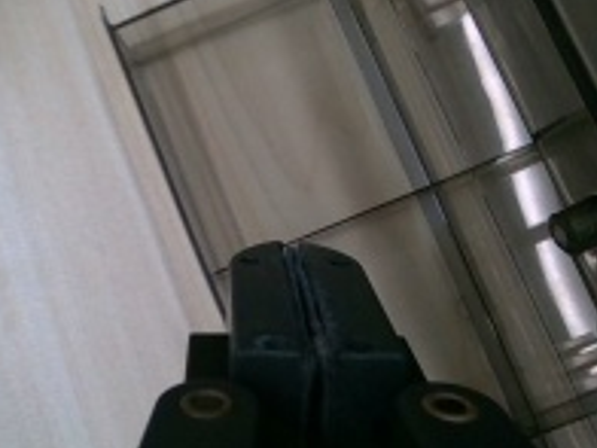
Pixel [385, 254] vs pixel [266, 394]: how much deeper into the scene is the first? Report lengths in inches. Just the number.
5.0
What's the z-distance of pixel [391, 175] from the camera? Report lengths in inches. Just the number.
8.1
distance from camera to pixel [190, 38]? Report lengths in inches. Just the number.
8.2
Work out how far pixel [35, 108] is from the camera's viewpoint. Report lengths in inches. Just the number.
8.0
